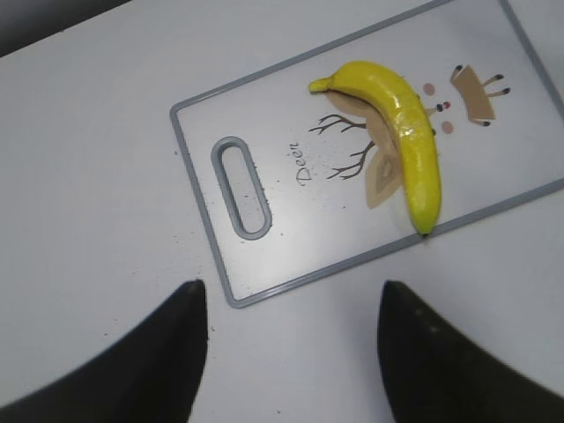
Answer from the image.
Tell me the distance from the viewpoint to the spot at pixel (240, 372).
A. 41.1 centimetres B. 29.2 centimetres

A. 41.1 centimetres

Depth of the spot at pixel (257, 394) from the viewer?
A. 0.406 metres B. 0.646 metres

A. 0.406 metres

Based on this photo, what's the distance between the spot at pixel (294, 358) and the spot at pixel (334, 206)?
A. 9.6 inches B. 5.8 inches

B. 5.8 inches

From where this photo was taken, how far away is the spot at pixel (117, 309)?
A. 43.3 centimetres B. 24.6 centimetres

A. 43.3 centimetres

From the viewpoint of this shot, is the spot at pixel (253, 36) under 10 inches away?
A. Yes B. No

B. No

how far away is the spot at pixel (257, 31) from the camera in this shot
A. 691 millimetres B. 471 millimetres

B. 471 millimetres

